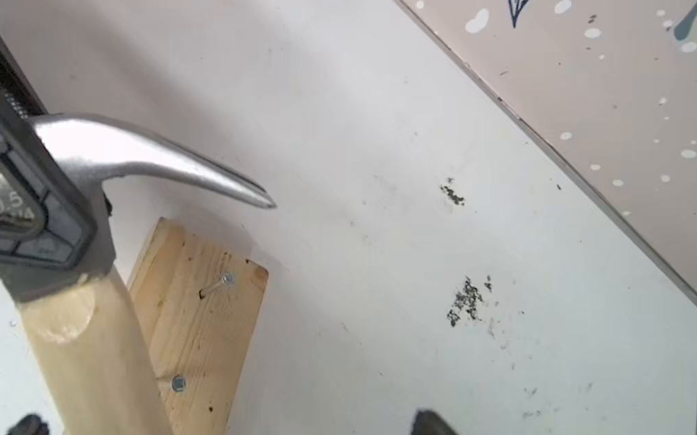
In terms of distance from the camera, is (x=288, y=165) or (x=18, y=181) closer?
(x=18, y=181)

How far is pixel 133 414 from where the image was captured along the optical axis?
13.5 centimetres

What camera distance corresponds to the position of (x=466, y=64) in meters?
0.579

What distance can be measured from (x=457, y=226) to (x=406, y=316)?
4.15 inches

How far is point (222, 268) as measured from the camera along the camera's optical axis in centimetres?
28.0

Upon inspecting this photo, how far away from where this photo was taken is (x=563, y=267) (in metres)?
0.540

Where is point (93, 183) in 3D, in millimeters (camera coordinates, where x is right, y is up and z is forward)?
(-69, 8, 113)

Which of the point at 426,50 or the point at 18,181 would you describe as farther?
the point at 426,50

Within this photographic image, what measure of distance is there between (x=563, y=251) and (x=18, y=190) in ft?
1.755

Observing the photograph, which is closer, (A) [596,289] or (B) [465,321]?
(B) [465,321]

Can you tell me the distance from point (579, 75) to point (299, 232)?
0.367 m

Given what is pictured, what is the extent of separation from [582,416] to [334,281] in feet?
0.875

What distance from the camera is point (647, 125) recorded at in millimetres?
570

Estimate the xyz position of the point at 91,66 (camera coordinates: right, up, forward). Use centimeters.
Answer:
(-18.6, 10.3, 29.8)

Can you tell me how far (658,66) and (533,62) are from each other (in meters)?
0.102

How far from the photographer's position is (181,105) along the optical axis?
1.092ft

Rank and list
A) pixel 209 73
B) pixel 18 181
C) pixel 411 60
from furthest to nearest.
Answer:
pixel 411 60, pixel 209 73, pixel 18 181

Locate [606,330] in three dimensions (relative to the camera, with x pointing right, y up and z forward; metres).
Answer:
(0.242, -0.100, 0.548)

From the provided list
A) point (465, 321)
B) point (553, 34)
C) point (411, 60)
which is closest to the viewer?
point (465, 321)

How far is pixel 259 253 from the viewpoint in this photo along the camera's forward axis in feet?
1.124

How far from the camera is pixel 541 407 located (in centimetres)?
46.6

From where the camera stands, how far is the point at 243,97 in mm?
369

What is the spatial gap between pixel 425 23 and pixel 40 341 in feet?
1.758
